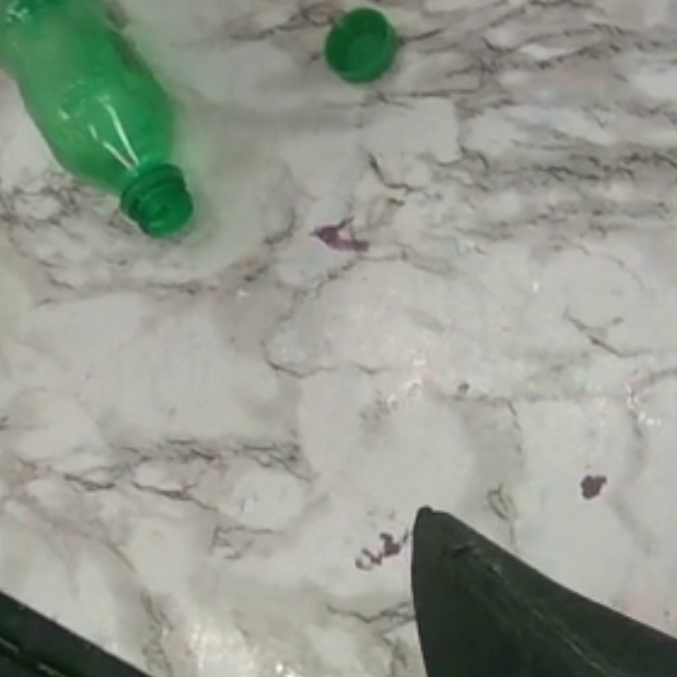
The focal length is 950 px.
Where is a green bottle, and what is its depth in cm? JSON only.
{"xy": [88, 90], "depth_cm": 42.6}
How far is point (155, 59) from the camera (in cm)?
48.0
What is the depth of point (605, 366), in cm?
34.4
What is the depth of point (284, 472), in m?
0.41
